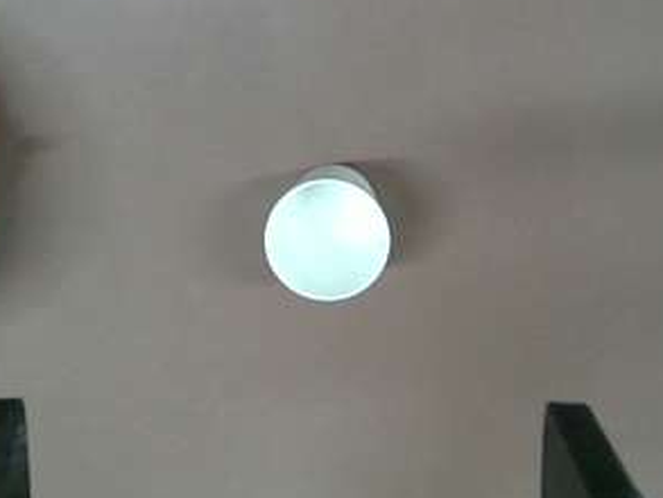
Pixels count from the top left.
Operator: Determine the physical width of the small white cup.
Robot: 73 millimetres
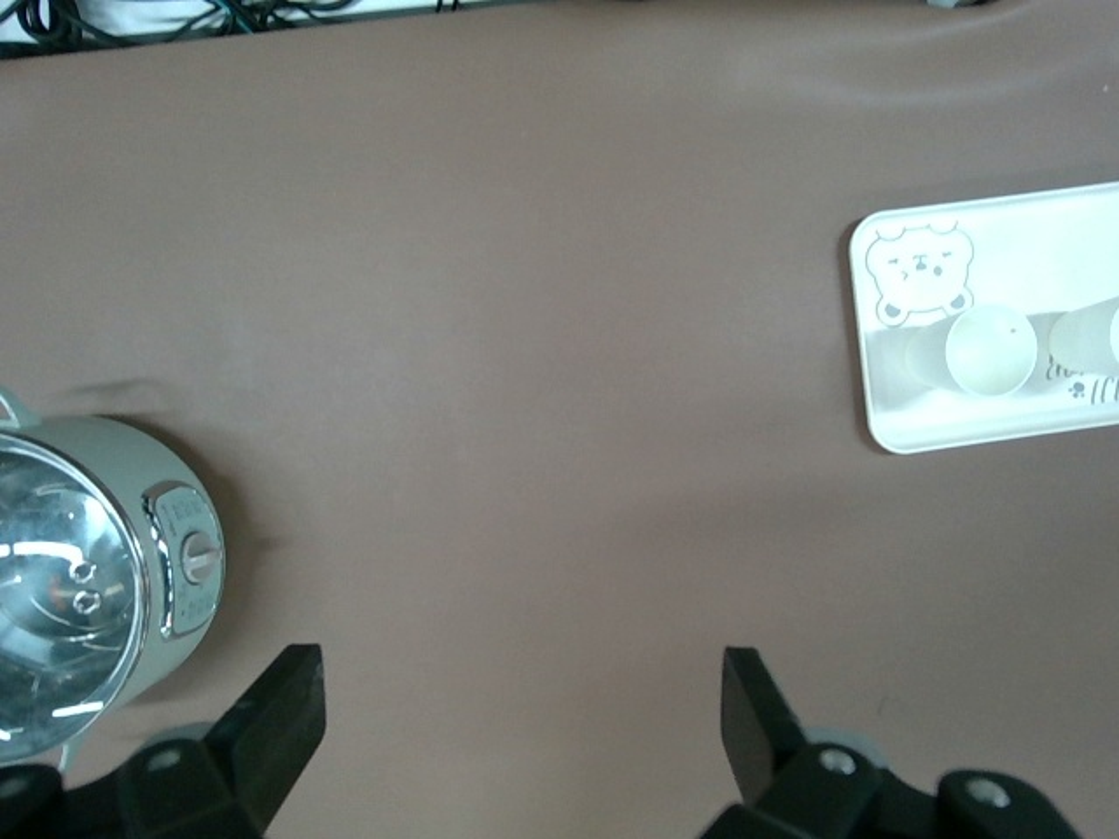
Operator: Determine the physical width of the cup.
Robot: 70 millimetres
